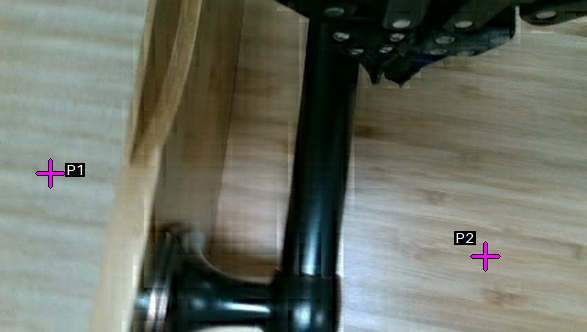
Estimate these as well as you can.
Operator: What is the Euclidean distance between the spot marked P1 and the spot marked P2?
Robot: ~0.221 metres
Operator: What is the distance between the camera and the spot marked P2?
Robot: ~0.211 metres
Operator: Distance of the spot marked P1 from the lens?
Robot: ~0.216 metres
